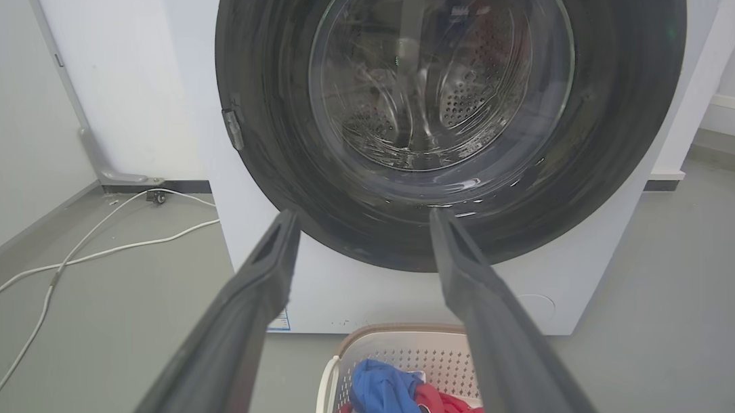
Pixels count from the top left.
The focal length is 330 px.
Let me know the depth of the spot at pixel (97, 228). (in meters)
roughly 1.005 metres
Does the spot at pixel (236, 102) sit beyond the 0.6 metres mark from the camera?
no
For this image, determine the depth of the spot at pixel (94, 125). (in meters)
roughly 1.046 metres
Has the spot at pixel (719, 353) got more than 0.37 metres of space between it and the camera?
yes
Of the spot at pixel (18, 360) and the spot at pixel (385, 170), which one is farther from the camera?
the spot at pixel (18, 360)
Estimate the distance from the camera to the spot at pixel (584, 122). (in meters)
roughly 0.373 metres
Find the real distance, not the image one, between the spot at pixel (18, 360) and the spot at pixel (719, 353). (in meters)
roughly 1.378 metres
